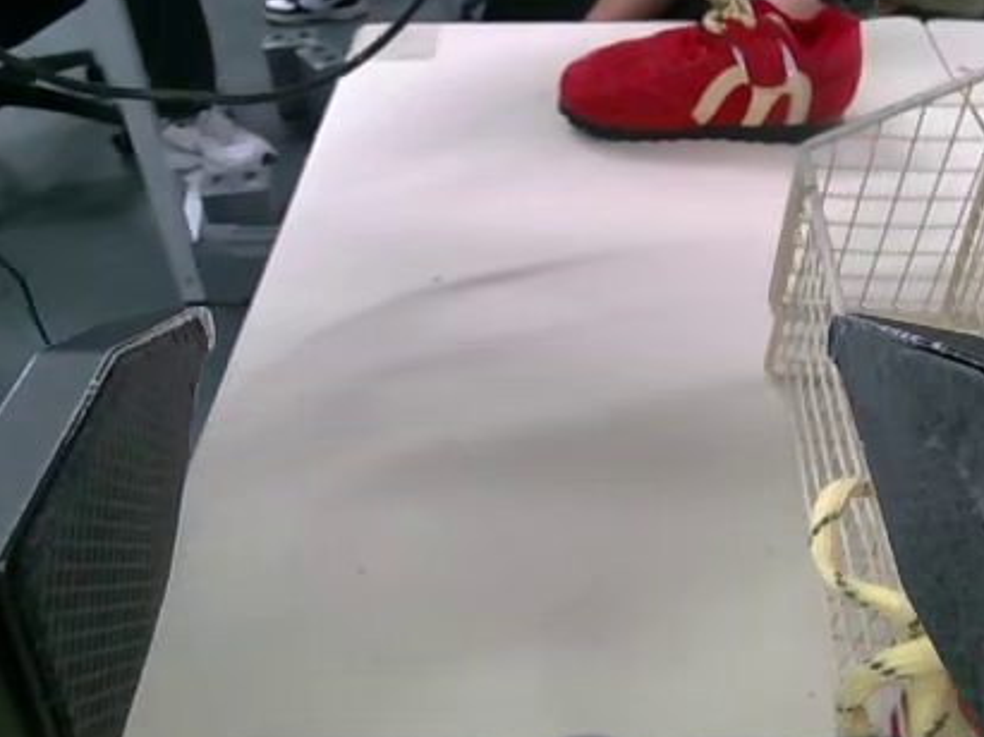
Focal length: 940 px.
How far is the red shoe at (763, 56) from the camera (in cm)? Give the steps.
True size ≈ 14.1 cm
Opposite edges: (593, 53), (861, 58)
Size in the image = √((861 - 593)² + (58 - 53)²) = 268 px
Distance = focal length × true size / size in the image = 940 × 14.1 / 268 = 49.5 cm
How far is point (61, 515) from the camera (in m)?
0.065
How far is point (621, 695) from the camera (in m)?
0.273
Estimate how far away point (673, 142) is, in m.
0.513
